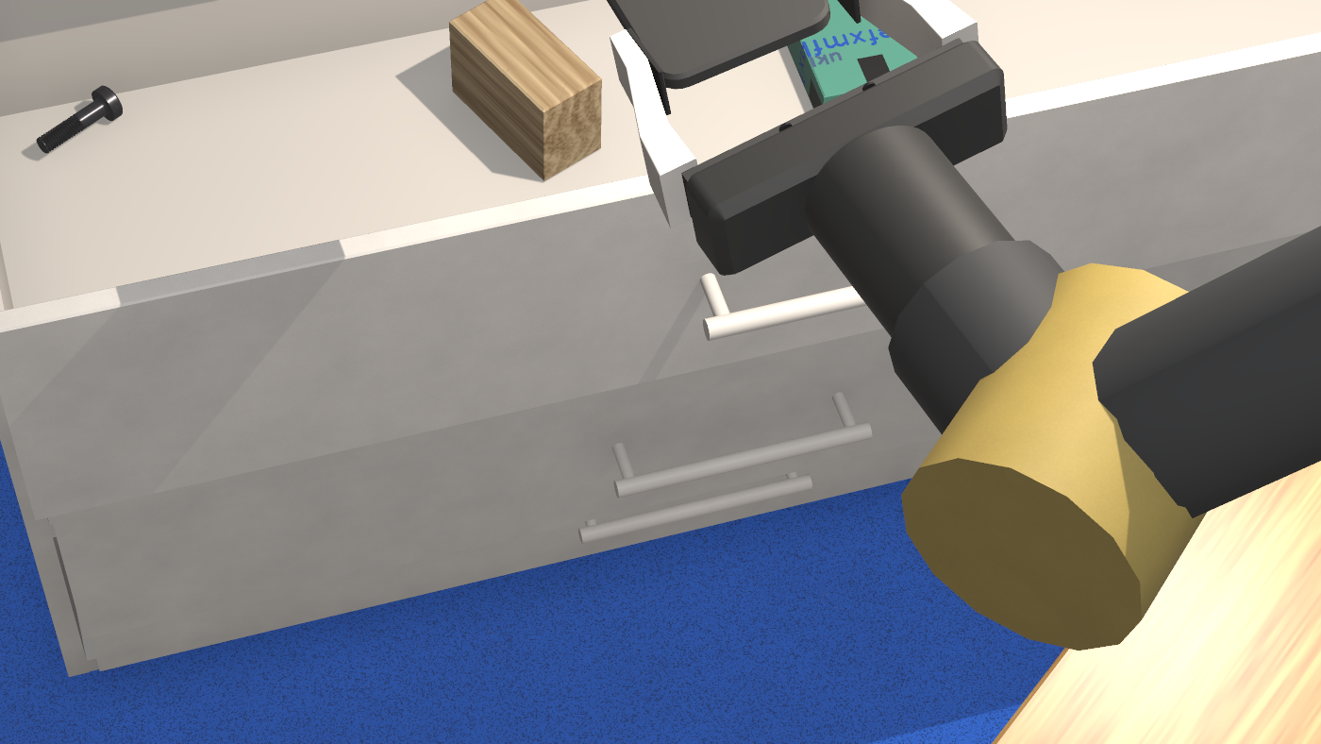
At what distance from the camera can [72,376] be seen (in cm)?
125.2

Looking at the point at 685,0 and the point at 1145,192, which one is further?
the point at 1145,192

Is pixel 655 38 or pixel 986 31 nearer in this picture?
pixel 655 38

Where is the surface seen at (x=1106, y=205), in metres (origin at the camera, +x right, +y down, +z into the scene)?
(0.226, -0.084, 1.386)

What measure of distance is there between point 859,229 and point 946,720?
986 millimetres

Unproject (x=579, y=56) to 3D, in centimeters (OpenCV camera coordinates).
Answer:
(-4.5, -17.6, 152.2)

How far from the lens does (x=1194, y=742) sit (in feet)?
3.29

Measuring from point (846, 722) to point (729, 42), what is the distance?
930 millimetres

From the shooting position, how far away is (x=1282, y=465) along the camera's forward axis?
2.731 ft

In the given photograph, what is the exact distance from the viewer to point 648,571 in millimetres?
1932

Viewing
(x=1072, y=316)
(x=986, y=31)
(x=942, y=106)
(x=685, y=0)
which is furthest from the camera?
(x=986, y=31)

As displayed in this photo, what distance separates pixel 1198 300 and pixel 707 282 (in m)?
0.51

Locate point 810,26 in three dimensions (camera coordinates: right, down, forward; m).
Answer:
(0.055, -0.128, 1.013)

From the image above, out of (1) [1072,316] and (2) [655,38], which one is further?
(2) [655,38]

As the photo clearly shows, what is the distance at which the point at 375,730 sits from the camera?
1.85m

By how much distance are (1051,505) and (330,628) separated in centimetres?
112.9

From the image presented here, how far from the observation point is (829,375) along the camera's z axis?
1688 mm

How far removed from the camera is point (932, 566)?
2.924 ft

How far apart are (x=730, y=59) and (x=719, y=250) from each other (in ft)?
0.29

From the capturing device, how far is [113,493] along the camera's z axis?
1.33m

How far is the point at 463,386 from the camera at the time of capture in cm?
134.7

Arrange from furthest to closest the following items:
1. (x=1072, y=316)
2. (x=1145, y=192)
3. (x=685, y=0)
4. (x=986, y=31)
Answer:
(x=986, y=31) → (x=1145, y=192) → (x=685, y=0) → (x=1072, y=316)

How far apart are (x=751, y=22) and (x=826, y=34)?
1.617 feet
